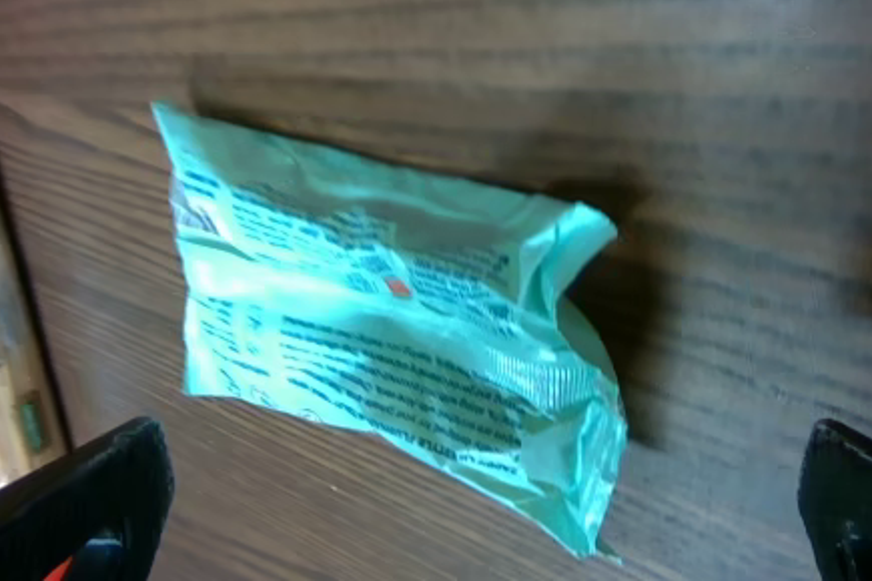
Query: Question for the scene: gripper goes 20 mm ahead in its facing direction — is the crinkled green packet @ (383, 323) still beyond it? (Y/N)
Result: Y
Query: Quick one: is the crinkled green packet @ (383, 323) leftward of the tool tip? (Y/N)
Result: Y
